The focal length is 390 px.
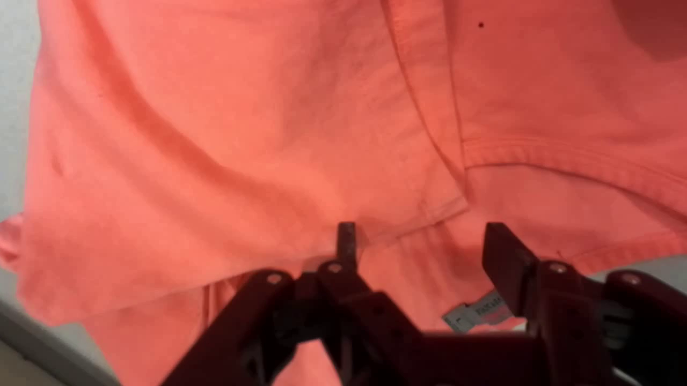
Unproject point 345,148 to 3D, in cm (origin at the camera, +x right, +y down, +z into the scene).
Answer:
(0.0, -1.9, 16.8)

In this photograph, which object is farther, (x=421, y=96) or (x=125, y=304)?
(x=125, y=304)

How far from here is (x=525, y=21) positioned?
0.484 feet

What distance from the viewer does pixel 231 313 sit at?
10.2cm

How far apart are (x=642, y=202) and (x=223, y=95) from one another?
0.562 feet

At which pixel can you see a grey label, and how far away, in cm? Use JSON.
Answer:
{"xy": [478, 311], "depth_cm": 17.4}

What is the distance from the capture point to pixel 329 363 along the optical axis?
22.5cm

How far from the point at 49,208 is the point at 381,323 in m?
0.175

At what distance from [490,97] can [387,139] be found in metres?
0.045

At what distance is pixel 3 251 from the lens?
0.222 metres

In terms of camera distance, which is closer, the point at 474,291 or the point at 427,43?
the point at 427,43

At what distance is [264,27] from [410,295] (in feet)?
0.429

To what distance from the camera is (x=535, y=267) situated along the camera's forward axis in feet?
0.415

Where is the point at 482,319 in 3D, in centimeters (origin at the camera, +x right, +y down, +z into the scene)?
(6.0, 5.5, 17.4)

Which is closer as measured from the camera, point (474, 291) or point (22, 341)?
point (474, 291)

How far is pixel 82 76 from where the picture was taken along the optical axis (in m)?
0.163

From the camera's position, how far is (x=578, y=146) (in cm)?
15.3

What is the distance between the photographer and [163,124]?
0.556 feet
